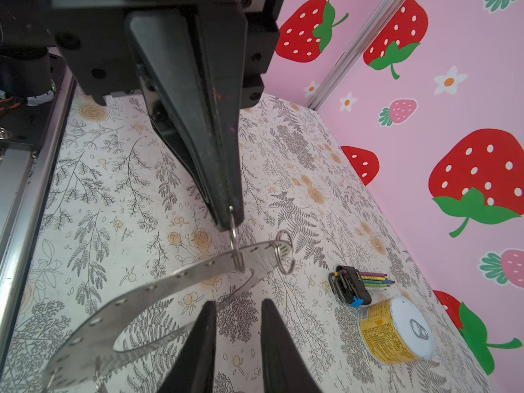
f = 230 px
how far is the white lid seen at (411, 324) in front of gripper along the direction its pointing
A. 41.9 cm
B. 24.2 cm
C. 72.6 cm
D. 13.9 cm

D

right of the claw: the white lid seen at (411, 324)?
A. No
B. Yes

B

Vertically, in the gripper's view, how far is the white lid seen at (411, 324) from the jaws' center line?
A. down by 22.4 cm
B. up by 22.4 cm

A

